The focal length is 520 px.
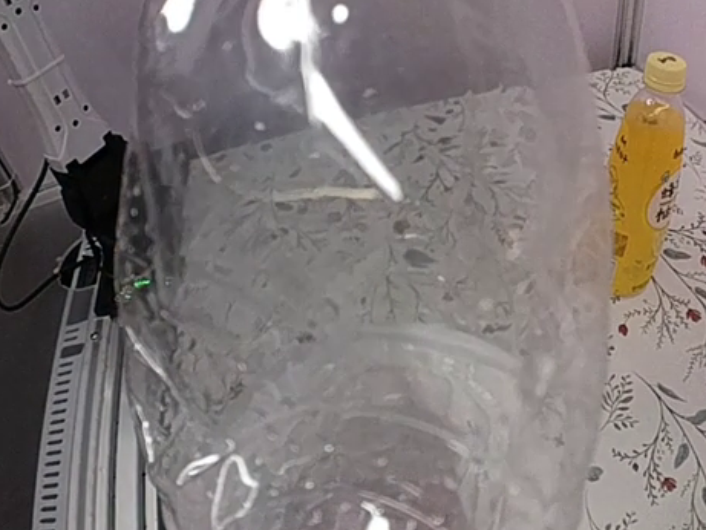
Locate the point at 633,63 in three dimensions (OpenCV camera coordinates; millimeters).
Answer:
(467, -330, 737)

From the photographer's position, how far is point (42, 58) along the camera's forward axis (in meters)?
0.38

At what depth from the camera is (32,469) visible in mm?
396

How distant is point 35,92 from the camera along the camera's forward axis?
386 millimetres

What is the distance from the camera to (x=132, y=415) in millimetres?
426

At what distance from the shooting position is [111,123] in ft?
2.24

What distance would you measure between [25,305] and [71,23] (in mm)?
365

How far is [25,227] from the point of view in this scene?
0.65 m

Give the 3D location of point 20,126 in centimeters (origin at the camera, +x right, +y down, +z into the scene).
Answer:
(-49.2, -19.5, 64.3)

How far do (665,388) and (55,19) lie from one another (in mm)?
795

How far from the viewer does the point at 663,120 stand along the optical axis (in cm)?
31.2

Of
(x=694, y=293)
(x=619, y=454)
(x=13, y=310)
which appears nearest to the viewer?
(x=619, y=454)

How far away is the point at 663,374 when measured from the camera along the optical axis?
37.3 cm

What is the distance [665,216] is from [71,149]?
20.47 inches

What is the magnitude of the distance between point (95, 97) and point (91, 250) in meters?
0.23

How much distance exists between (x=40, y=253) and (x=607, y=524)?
2.246 ft

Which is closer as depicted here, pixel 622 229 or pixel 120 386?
pixel 622 229

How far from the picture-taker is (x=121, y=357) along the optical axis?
1.551 ft

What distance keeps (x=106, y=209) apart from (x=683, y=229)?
0.59 meters

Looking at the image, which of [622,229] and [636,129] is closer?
[636,129]

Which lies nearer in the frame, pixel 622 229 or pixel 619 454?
pixel 619 454

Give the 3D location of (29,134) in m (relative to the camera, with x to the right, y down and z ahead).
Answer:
(-0.482, -0.185, 0.656)

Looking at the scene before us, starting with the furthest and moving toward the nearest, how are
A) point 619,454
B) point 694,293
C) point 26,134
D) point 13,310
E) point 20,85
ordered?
point 26,134
point 13,310
point 694,293
point 20,85
point 619,454
